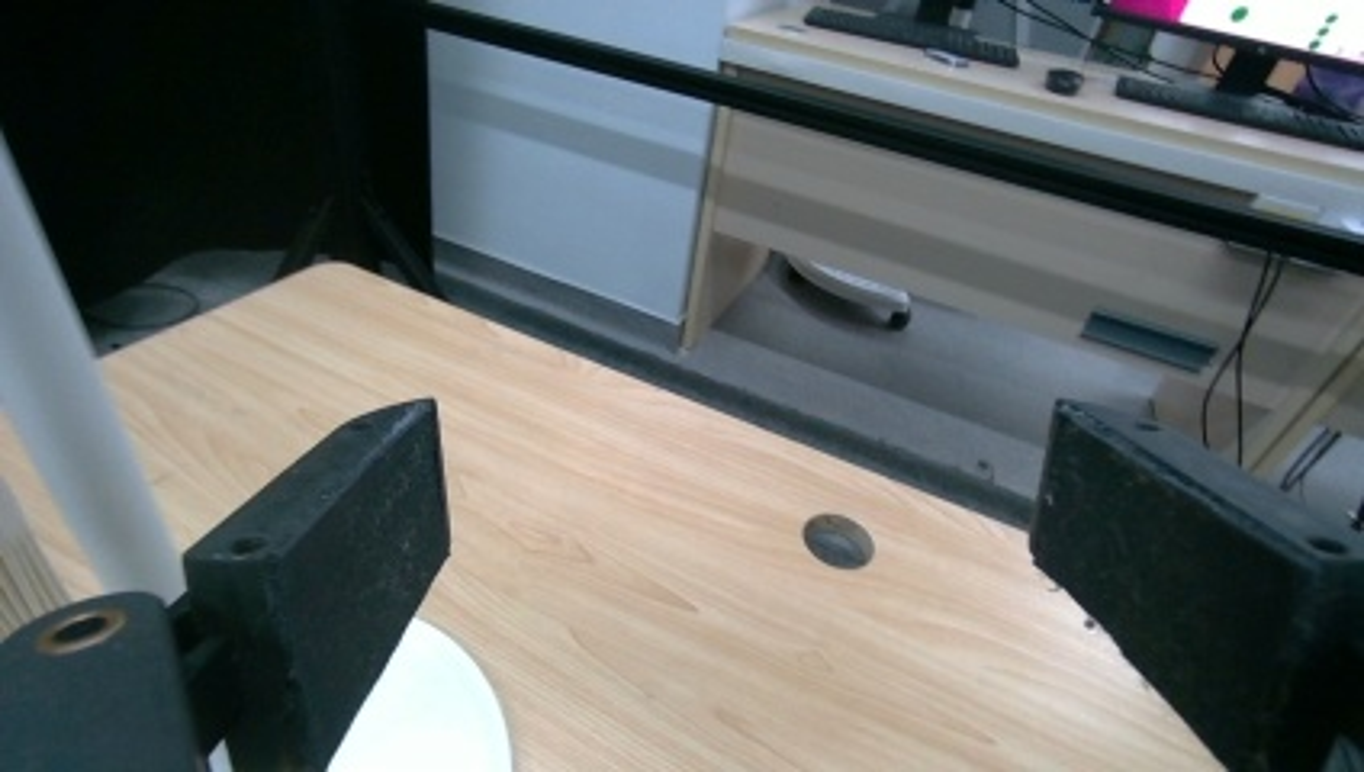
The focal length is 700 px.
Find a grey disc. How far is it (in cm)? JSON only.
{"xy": [838, 542], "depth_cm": 47.9}
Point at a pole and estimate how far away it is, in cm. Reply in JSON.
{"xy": [53, 422], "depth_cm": 15.2}
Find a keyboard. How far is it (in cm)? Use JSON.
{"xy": [915, 36], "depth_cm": 136.6}
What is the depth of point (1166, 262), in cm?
118.5
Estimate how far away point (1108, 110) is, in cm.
110.5
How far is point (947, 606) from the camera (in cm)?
44.5
